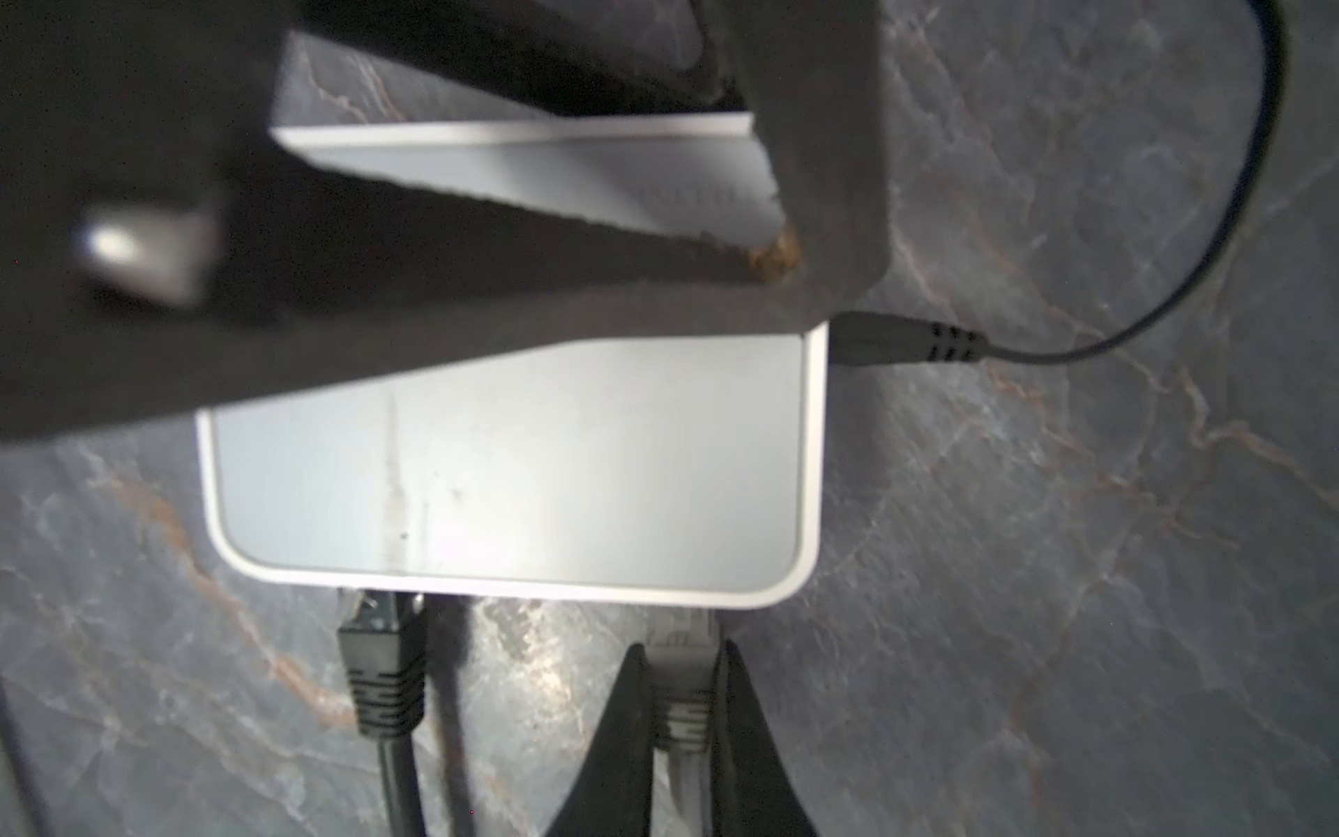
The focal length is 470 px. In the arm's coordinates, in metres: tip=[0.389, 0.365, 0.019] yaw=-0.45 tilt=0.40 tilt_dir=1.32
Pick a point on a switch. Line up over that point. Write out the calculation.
Switch: at (508, 471)
Going straight down, the gripper lands at: (673, 653)
Offset right in the picture ≈ -0.024 m
Offset up in the picture ≈ 0.041 m
Picture right, in the arm's axes = (cos(yaw), sin(yaw)) = (cos(-0.45), sin(-0.45)) = (0.900, -0.435)
Picture up, in the arm's axes = (-sin(yaw), cos(yaw)) = (0.435, 0.900)
Move = offset right · picture right + offset up · picture up = -0.024 · (0.900, -0.435) + 0.041 · (0.435, 0.900) = (-0.004, 0.047) m
New position = tip + move = (0.389, 0.365) + (-0.004, 0.047) = (0.385, 0.412) m
Length of the move = √((-0.004)² + 0.047²) = 0.047 m
Lined up already (within 0.02 m)? 0.047 ≥ 0.02, so no
